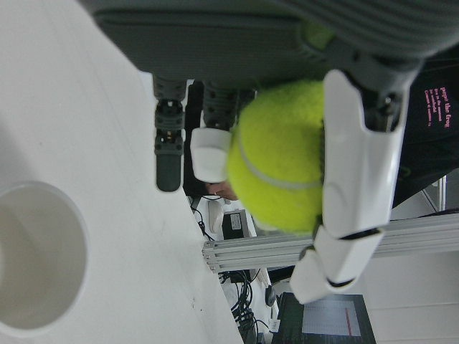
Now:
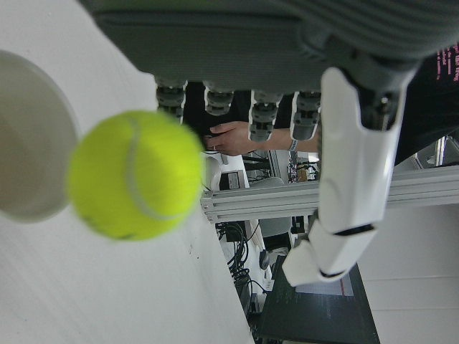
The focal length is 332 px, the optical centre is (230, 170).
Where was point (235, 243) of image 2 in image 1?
[239, 285]
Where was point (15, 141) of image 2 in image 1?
[31, 241]
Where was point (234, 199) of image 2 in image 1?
[237, 249]
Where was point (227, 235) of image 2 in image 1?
[231, 278]
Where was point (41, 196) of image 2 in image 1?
[54, 294]
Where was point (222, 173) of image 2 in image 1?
[225, 214]
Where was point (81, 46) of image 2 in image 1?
[89, 126]
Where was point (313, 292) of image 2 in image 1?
[319, 333]
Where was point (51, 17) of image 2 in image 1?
[63, 106]
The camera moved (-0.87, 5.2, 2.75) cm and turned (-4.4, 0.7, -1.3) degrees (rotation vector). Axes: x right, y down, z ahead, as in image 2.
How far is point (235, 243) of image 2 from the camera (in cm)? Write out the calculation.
Match in image 1: (239, 285)
Lens distortion: small
Corrected for the turn = (239, 285) rotated by (4.4, -0.7, 1.3) degrees = (233, 257)
Shift in y = 257 - 243 = 14 px
Pixels from centre = 257 - 170 = 87 px
Depth = (focal length * move down - pixels from centre * move ahead) / shift = (332 * 5.2 - 87 * 2.75) / 14 = (1726.4 - 239.25) / 14 = 1487.15 / 14 = 106.2 cm
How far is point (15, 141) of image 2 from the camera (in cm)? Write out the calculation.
Match in image 1: (31, 241)
Lens distortion: small
Corrected for the turn = (31, 241) rotated by (4.4, -0.7, 1.3) degrees = (27, 211)
Shift in y = 211 - 141 = 70 px
Pixels from centre = 211 - 170 = 41 px
Depth = (focal length * move down - pixels from centre * move ahead) / shift = (332 * 5.2 - 41 * 2.75) / 70 = (1726.4 - 112.75) / 70 = 1613.65 / 70 = 23.1 cm
